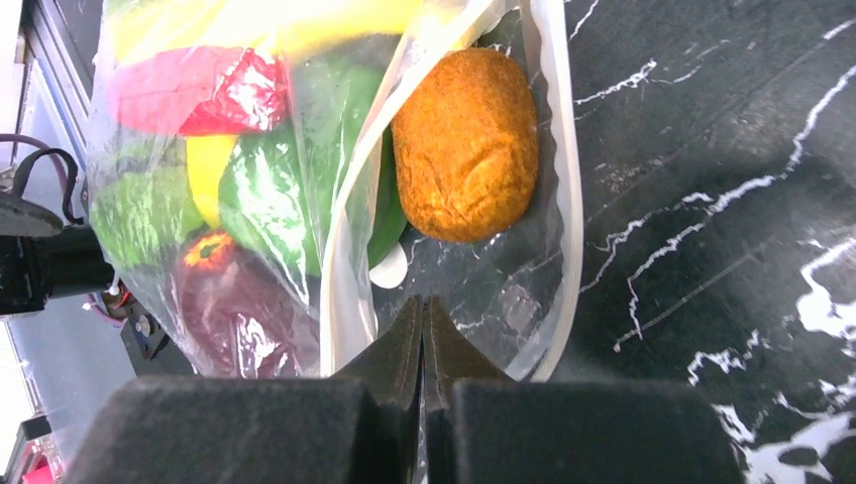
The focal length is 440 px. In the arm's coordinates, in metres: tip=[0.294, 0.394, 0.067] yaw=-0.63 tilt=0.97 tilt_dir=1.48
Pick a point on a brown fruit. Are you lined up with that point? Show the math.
Brown fruit: at (464, 123)
Where the gripper would land if lowered vertically: (478, 278)
Gap right in the picture ≈ 0.018 m, after correcting for the viewing angle (in raw pixels, the point is left of the landing spot)
Gap up in the picture ≈ 0.058 m
Picture right, in the arm's axes = (cos(yaw), sin(yaw)) = (cos(-0.63), sin(-0.63)) = (0.808, -0.589)
Picture up, in the arm's axes = (-sin(yaw), cos(yaw)) = (0.589, 0.808)
Move = gap right × picture right + gap up × picture up = 0.018 × (0.808, -0.589) + 0.058 × (0.589, 0.808) = (0.049, 0.036) m
Target = tip + move = (0.294, 0.394) + (0.049, 0.036) = (0.343, 0.430) m
Length of the move = √(0.049² + 0.036²) = 0.061 m
Lined up (within 0.02 m)? 0.061 ≥ 0.02, so no
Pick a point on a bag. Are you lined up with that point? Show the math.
Bag: at (247, 221)
Where the gripper would land if lowered vertically: (478, 278)
Gap right in the picture ≈ -0.062 m
Gap up in the picture ≈ 0.025 m
Picture right, in the arm's axes = (cos(yaw), sin(yaw)) = (cos(-0.63), sin(-0.63)) = (0.808, -0.589)
Picture up, in the arm's axes = (-sin(yaw), cos(yaw)) = (0.589, 0.808)
Move = gap right × picture right + gap up × picture up = -0.062 × (0.808, -0.589) + 0.025 × (0.589, 0.808) = (-0.035, 0.057) m
Target = tip + move = (0.294, 0.394) + (-0.035, 0.057) = (0.259, 0.451) m
Length of the move = √((-0.035)² + 0.057²) = 0.067 m
Lined up (within 0.02 m)? 0.067 ≥ 0.02, so no
